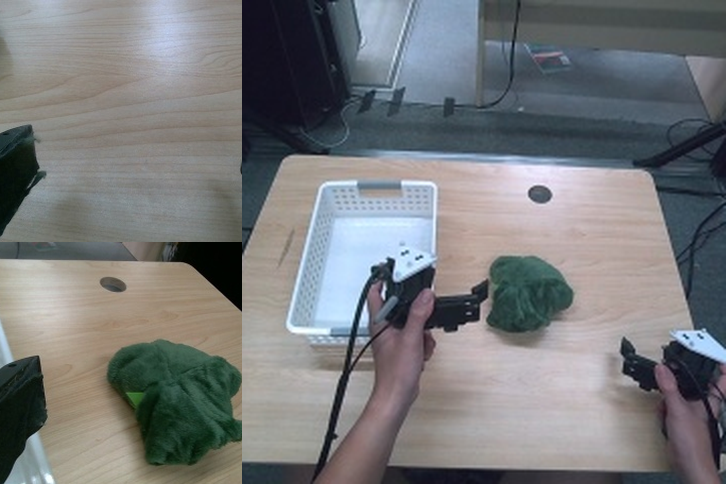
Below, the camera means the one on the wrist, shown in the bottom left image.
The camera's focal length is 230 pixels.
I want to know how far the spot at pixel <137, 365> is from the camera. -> Depth: 242 millimeters.
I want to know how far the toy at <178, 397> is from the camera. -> Depth: 215 millimeters.
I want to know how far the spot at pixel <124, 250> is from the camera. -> Depth: 2215 millimeters.
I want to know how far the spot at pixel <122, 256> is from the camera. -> Depth: 2120 millimeters.
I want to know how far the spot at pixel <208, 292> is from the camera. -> Depth: 510 millimeters.
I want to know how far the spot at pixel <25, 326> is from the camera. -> Depth: 305 millimeters.
